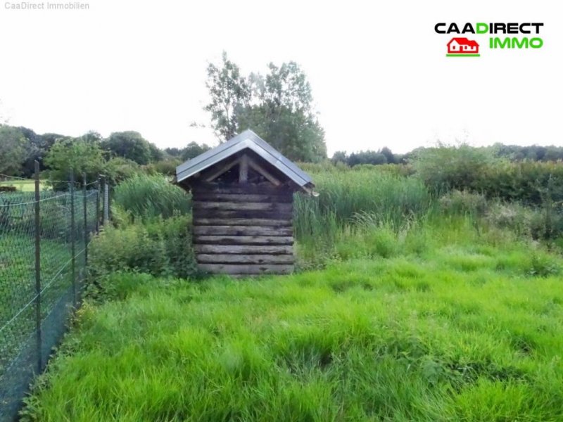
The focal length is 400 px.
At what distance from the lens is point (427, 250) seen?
7953 millimetres

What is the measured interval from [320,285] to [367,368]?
243cm

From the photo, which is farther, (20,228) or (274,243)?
(274,243)

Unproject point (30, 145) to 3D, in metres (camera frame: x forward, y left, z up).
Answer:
(30.14, 18.85, 4.94)

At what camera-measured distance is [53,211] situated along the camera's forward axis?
3955mm

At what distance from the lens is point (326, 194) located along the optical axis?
10.7 m

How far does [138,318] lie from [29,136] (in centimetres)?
4209

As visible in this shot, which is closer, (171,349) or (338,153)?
(171,349)

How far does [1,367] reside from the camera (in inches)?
108

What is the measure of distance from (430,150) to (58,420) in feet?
45.3

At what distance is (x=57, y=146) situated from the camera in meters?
12.6

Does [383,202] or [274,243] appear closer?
[274,243]

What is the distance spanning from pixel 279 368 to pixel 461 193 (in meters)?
10.5

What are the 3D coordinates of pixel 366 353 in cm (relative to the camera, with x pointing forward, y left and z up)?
(339, -72, -121)

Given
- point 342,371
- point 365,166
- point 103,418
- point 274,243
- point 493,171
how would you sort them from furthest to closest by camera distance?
point 365,166, point 493,171, point 274,243, point 342,371, point 103,418

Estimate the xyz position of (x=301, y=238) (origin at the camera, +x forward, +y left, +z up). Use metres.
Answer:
(8.79, -0.44, -0.59)

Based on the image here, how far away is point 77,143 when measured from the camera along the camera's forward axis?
43.1ft

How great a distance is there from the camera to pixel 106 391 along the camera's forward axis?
2.87 meters

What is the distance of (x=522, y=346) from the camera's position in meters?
3.63

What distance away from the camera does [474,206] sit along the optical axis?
446 inches

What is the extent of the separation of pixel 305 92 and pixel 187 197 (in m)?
28.3

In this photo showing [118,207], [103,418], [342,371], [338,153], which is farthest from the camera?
[338,153]

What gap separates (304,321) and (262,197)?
3210mm
